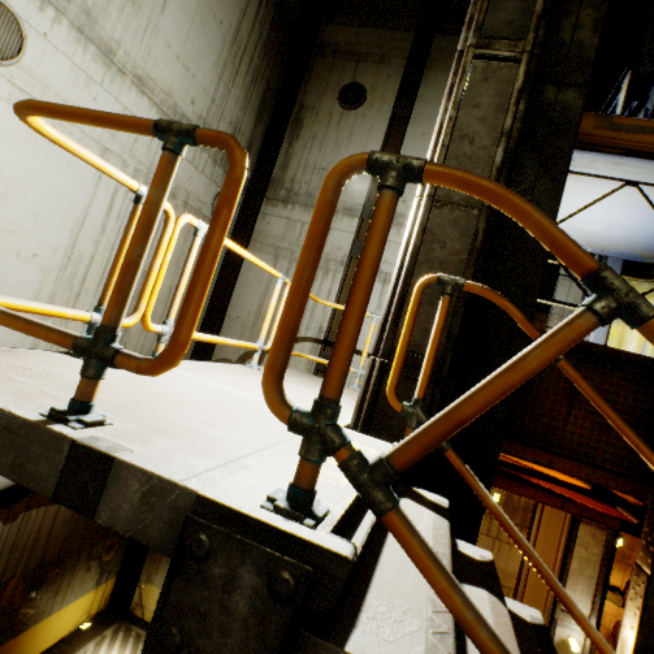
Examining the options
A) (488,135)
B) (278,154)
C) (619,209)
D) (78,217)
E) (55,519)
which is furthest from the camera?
(278,154)

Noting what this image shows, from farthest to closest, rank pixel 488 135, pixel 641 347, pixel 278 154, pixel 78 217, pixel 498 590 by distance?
pixel 278 154, pixel 78 217, pixel 641 347, pixel 488 135, pixel 498 590

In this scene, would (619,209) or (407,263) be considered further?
(619,209)

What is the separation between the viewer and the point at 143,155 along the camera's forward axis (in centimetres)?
805

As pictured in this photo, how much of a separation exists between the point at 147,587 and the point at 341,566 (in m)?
12.3

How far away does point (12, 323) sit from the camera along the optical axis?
190 centimetres

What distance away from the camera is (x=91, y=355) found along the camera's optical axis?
1.76 meters

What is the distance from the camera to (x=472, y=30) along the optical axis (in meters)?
3.67

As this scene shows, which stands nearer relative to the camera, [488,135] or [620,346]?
[488,135]

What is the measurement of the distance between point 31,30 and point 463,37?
5828 millimetres

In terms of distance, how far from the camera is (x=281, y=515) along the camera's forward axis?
55.9 inches

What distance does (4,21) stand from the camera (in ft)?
17.6

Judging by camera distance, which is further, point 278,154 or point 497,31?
point 278,154

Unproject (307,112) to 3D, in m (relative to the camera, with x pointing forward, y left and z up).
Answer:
(11.62, 0.54, 6.16)

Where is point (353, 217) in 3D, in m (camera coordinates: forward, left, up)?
(10.87, -0.71, 2.92)

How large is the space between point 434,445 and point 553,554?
22.3ft

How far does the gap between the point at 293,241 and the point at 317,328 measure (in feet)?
8.22

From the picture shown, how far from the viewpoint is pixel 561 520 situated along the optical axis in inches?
257

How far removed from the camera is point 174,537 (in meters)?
1.44

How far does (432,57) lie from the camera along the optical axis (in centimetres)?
1081

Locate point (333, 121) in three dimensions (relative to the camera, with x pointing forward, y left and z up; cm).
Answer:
(1137, -20, 578)

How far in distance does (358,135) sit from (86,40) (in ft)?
21.7

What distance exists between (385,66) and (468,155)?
31.1ft
